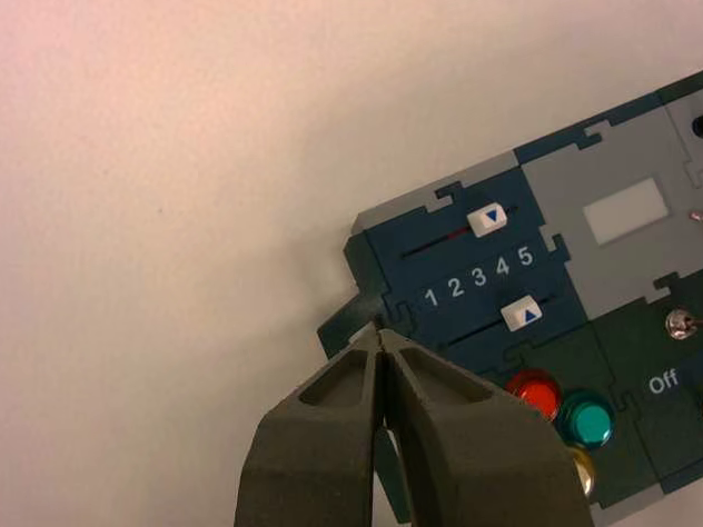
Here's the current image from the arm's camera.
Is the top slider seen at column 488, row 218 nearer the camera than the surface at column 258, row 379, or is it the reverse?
The top slider seen at column 488, row 218
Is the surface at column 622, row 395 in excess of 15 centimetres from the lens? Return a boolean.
True
